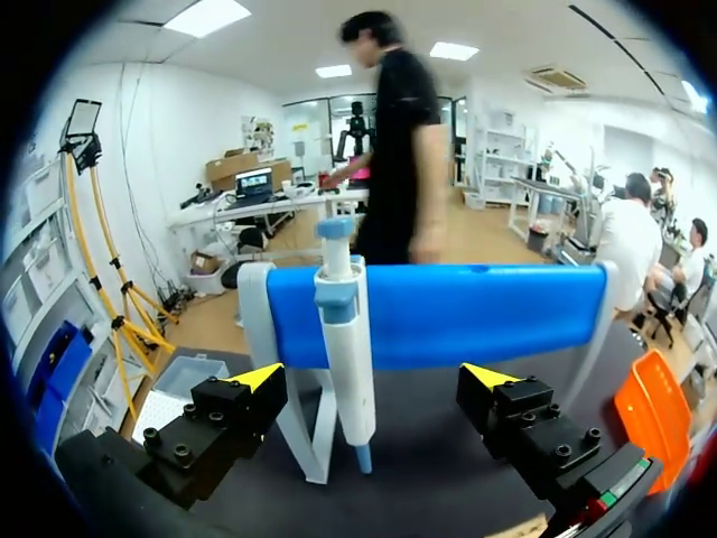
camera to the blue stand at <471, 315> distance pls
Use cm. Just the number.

13.8

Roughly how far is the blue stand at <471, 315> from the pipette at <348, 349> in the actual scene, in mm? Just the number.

78

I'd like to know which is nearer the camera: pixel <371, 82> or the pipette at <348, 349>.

pipette at <348, 349>

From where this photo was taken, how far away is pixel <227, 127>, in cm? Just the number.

250.3

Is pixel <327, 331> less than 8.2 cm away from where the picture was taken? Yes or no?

No

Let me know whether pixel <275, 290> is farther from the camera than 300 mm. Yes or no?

No

